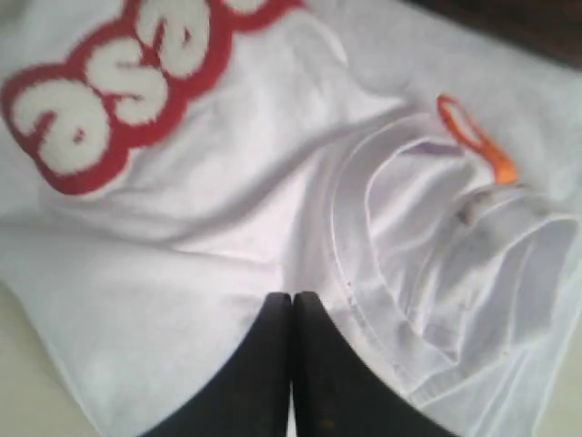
Of the small orange neck tag located at (473,137) and the surface at (204,418), is the latter farther from the camera? -> no
What depth would a depth sensor at the camera report for the surface at (281,287)? Use a full sentence. -> The surface at (281,287) lies at roughly 22.9 cm from the camera.
How far does the camera sit from the surface at (330,159)? Use a full sentence. -> The surface at (330,159) appears at a camera distance of 23.9 cm.
Camera-to-surface at (43,66) range? Use a full sentence. -> Relative to the camera, the surface at (43,66) sits at a depth of 24.2 cm.
